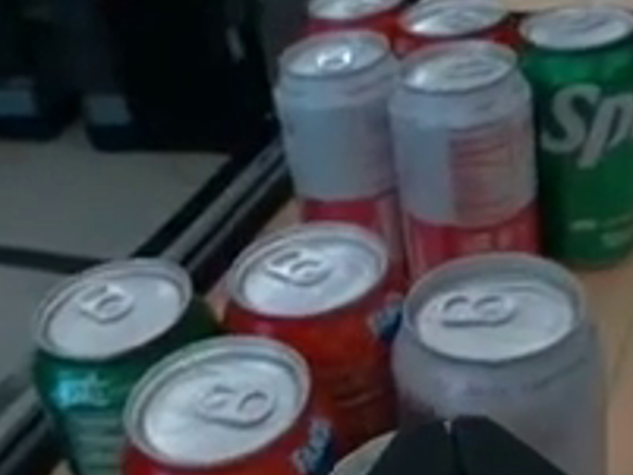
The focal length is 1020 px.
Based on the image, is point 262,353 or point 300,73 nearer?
point 262,353

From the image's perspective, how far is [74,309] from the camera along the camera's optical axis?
348 mm

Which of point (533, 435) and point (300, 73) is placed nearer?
point (533, 435)

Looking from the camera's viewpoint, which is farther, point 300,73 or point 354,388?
point 300,73

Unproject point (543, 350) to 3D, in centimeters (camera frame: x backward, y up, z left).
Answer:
(-28.9, -3.3, -6.5)

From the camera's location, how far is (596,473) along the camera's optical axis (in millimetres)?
312

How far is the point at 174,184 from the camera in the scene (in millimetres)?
2622

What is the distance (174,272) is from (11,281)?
2.083 meters

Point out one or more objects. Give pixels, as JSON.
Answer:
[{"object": "unsorted cans", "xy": [319, 360]}]

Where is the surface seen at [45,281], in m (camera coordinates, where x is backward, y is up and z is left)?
(-2.306, -0.102, 0.608)

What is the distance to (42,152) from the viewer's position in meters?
2.936

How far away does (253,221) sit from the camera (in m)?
0.615

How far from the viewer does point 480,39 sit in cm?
50.0

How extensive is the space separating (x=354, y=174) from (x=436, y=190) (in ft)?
0.153

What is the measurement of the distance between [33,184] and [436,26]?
7.837 ft

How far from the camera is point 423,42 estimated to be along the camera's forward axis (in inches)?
20.12

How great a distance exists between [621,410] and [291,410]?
0.671ft

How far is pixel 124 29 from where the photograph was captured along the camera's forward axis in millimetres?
2716
